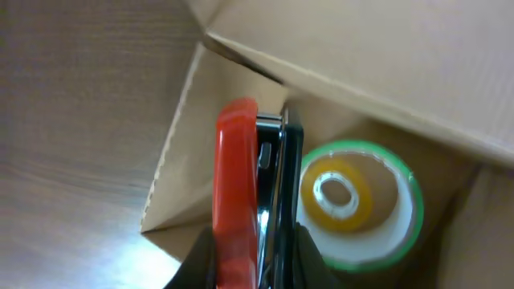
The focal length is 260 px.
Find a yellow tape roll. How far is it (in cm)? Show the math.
Pixel: (331, 167)
Endpoints: (312, 219), (358, 172)
Apparent size = √((358 - 312)² + (219 - 172)²) = 66 px
Real size ≈ 5.4 cm
Depth = focal length · real size / apparent size = 260 · 5.4 / 66 = 21.3 cm
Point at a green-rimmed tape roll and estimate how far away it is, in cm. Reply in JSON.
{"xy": [366, 251], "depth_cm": 18.4}
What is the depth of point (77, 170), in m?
0.33
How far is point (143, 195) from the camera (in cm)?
30.0
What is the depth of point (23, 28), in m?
0.34
